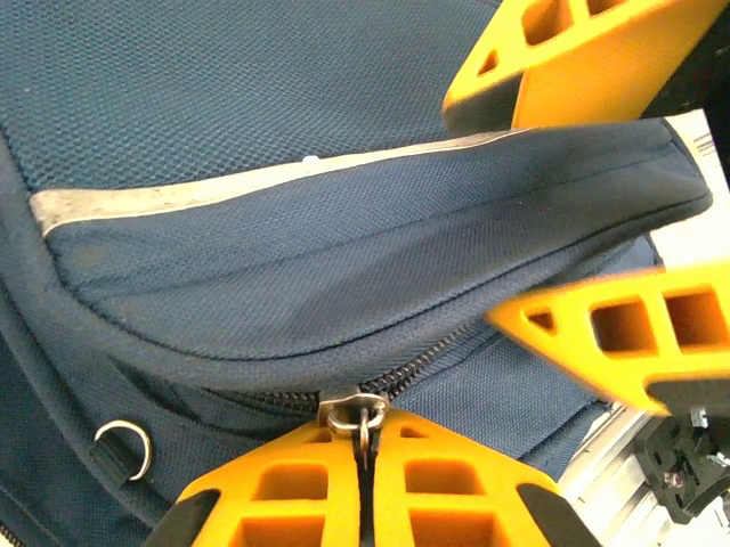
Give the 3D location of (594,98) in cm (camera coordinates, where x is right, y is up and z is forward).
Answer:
(5.9, 4.3, 11.0)

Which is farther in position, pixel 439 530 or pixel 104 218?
pixel 104 218

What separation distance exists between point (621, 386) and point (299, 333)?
6.0 cm

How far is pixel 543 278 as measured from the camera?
0.10m

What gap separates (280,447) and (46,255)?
54 millimetres

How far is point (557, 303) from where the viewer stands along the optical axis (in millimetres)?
88

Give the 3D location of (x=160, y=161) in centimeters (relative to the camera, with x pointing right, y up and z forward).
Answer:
(-4.1, 2.2, 9.0)

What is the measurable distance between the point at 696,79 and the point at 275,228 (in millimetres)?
111

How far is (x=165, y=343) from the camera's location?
75 mm

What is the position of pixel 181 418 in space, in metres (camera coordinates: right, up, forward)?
(-0.040, -0.033, 0.099)

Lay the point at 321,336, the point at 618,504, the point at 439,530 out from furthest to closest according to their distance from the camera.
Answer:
the point at 618,504, the point at 321,336, the point at 439,530

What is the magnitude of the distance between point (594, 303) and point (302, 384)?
0.188 ft

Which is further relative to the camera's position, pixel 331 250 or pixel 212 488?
pixel 331 250

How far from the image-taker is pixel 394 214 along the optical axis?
0.10 meters

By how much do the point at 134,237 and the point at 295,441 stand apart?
0.156 feet

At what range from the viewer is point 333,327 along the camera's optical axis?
8.1cm

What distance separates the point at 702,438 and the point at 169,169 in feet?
1.43

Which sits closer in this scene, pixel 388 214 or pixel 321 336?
pixel 321 336

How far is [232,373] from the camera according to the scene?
0.07 metres

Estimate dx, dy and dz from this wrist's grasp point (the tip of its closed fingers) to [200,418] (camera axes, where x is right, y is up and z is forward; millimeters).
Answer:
(-37, 1, 5)

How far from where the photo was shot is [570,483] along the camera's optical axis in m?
0.31

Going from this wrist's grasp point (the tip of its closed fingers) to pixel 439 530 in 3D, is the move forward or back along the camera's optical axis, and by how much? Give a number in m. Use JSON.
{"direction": "back", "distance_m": 0.034}

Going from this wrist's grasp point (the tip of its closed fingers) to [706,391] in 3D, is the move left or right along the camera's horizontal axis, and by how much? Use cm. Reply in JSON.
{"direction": "right", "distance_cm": 5.8}

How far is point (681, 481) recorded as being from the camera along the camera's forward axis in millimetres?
335

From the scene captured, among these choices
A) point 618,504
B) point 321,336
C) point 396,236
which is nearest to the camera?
point 321,336

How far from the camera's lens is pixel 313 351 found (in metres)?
0.08

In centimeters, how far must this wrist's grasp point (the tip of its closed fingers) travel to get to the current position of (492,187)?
6.9
